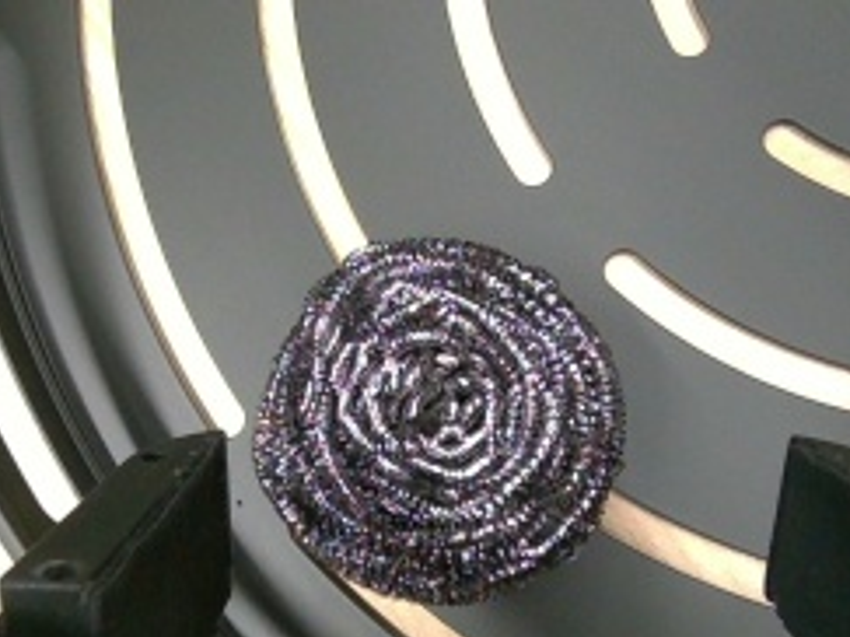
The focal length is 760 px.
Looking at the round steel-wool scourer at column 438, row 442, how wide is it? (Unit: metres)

0.055

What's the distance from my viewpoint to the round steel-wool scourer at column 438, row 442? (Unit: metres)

0.113

